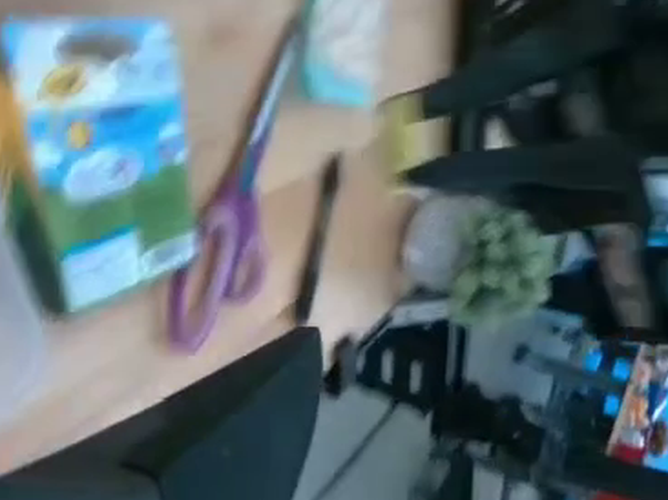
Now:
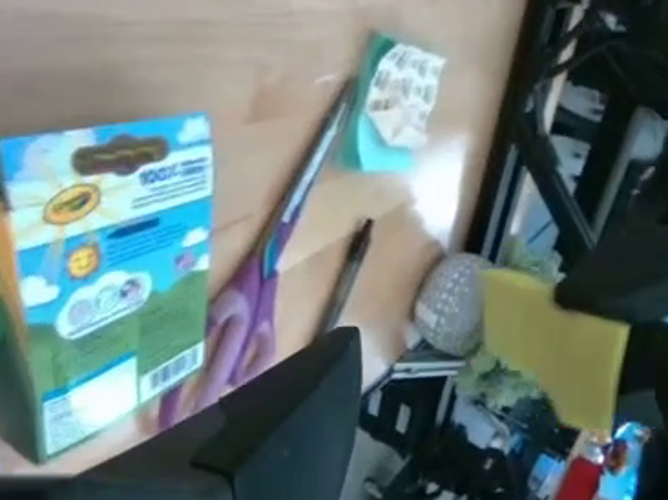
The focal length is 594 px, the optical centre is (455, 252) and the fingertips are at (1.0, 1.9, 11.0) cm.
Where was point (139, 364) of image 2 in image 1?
[137, 238]
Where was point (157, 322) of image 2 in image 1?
[147, 203]
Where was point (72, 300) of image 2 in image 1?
[73, 168]
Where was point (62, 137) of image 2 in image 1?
[50, 24]
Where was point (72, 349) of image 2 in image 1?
[79, 213]
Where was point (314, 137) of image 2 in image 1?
[271, 66]
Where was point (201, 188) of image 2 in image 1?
[170, 85]
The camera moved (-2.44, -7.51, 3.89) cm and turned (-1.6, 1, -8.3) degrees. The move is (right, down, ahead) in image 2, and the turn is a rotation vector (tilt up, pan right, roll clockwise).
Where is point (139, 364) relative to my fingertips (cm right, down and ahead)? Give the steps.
In image 1: (137, 238)
Lens distortion: small
With the camera's turn undone = (137, 238) rotated by (1.6, -1, 8.3) degrees = (130, 174)
Shift in y = 174 − 364 = -190 px
Pixels from centre = 174 − 252 = -78 px
Depth = (focal length × move down − pixels from centre × move ahead) / shift = (594 × (-7.51) − (-78) × 3.89) / (-190) = (-4460.94 − (-303.42)) / (-190) = -4157.52 / (-190) = 21.9 cm
Right of the camera ≈ -11.8 cm
Down from the camera ≈ 4.2 cm
From the fingertips = (right, down, depth) − fingertips = (-11.8, 4.2, 21.9) − (1.0, 1.9, 11.0) = (-12.8, 2.3, 10.9) cm
Would the fingertips close on that exact spot? no
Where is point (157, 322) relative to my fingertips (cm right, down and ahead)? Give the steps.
In image 1: (147, 203)
Lens distortion: small
With the camera's turn undone = (147, 203) rotated by (1.6, -1, 8.3) degrees = (144, 140)
Shift in y = 140 − 322 = -182 px
Pixels from centre = 140 − 252 = -112 px
Depth = (focal length × move down − pixels from centre × move ahead) / shift = (594 × (-7.51) − (-112) × 3.89) / (-182) = (-4460.94 − (-435.68)) / (-182) = -4025.26 / (-182) = 22.1 cm
Right of the camera = (x − centre x) × depth / focal length = (157 − 455) × 22.1 / 594 = -11.1 cm
Down from the camera = (y − centre y) × depth / focal length = (322 − 252) × 22.1 / 594 = 2.6 cm
From the fingertips = (right, down, depth) − fingertips = (-11.1, 2.6, 22.1) − (1.0, 1.9, 11.0) = (-12.1, 0.7, 11.1) cm
Would the fingertips close on that exact spot? no
